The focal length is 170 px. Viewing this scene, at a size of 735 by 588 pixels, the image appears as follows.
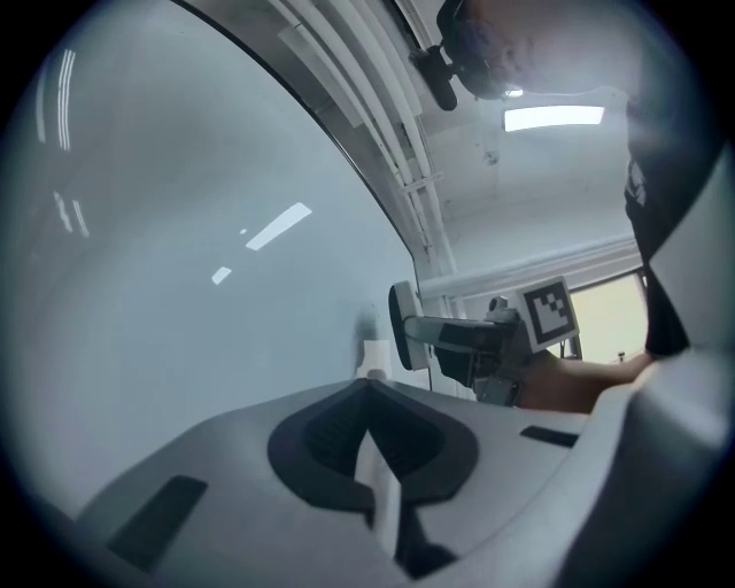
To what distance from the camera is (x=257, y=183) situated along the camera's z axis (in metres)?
0.121

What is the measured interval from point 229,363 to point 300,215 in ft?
0.484

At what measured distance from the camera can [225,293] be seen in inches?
3.46

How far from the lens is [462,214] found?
2114 mm

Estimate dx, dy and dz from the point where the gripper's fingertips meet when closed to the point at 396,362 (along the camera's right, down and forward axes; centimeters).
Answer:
(4.3, 6.8, 18.1)

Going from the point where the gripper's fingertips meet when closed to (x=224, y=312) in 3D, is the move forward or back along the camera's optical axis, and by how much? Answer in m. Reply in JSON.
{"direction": "back", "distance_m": 0.025}

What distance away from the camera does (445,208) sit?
2.156 m

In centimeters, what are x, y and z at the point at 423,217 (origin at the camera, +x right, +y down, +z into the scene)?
(60.7, -83.2, 175.8)

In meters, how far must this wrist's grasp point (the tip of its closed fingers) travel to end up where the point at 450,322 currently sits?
0.098

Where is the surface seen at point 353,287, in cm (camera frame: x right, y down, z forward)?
(-1.9, -0.8, 22.4)

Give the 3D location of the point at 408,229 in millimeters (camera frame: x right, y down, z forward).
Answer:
(552, -879, 2243)

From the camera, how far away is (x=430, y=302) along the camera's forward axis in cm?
211.9

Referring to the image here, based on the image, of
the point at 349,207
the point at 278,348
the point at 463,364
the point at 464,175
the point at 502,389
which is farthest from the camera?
the point at 464,175

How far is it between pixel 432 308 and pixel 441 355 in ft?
6.559

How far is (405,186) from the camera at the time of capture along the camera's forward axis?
4.573ft

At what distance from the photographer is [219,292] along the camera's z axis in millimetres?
85

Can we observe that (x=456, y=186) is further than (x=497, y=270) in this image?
Yes

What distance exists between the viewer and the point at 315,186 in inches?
7.74

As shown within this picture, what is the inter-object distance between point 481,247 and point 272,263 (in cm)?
236.0

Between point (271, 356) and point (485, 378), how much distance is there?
210 mm

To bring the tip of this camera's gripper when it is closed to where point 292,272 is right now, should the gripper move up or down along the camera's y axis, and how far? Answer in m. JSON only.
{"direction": "up", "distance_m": 0.071}

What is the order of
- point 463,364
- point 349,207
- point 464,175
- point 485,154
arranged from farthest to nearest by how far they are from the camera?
point 464,175, point 485,154, point 349,207, point 463,364

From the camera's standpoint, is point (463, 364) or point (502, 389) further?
point (463, 364)

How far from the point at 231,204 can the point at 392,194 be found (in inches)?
82.14

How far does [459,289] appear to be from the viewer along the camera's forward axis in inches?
68.59

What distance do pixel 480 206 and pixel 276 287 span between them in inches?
109.31

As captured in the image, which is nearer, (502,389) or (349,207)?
(502,389)
